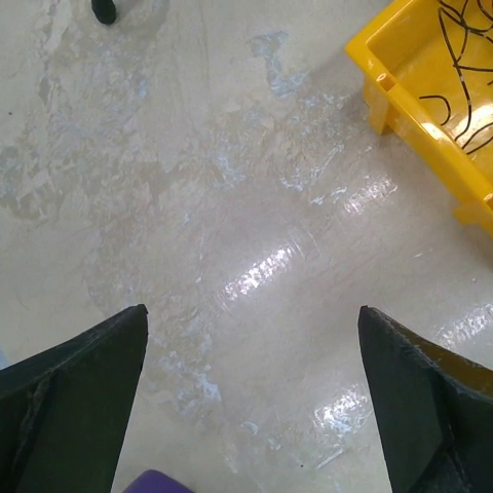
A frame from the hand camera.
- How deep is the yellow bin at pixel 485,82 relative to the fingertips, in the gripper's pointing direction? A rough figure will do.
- 20 centimetres
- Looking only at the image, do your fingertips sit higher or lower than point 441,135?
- Lower
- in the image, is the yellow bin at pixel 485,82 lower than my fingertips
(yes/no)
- No
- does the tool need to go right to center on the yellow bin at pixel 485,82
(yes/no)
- Yes
